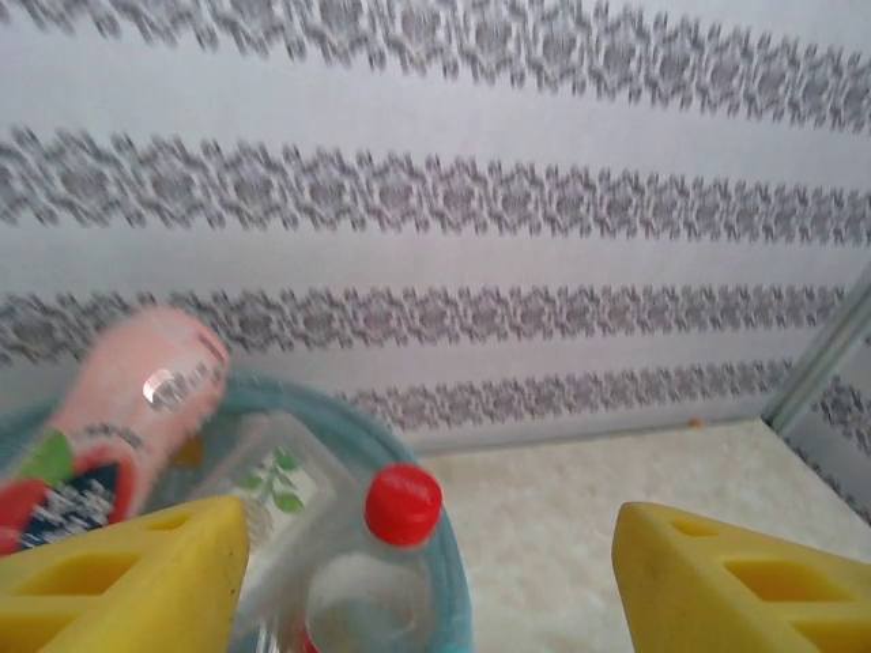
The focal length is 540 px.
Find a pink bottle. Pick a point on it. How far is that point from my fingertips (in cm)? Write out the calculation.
Where the fingertips would meet: pixel (431, 526), depth ~ 9.4 cm
Pink bottle: pixel (138, 410), depth ~ 24.7 cm
Ahead = object depth - fingertip depth = 24.7 - 9.4 = 15.3 cm
Right of the fingertips ~ -13.5 cm
Down from the fingertips ~ 0.3 cm
Total distance = sqrt(ahead**2 + right**2 + down**2) = sqrt(15.3**2 + (-13.5)**2 + 0.3**2) = 20.4 cm
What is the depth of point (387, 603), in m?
0.266
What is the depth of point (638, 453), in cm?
74.5
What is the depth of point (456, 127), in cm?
45.1
